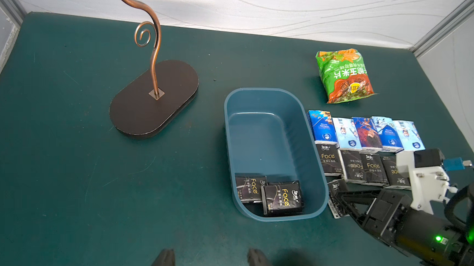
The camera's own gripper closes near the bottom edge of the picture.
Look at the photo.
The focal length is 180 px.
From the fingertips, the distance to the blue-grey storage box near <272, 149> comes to 327 mm.
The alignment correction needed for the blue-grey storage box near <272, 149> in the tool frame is 127 mm to the right and 73 mm down.
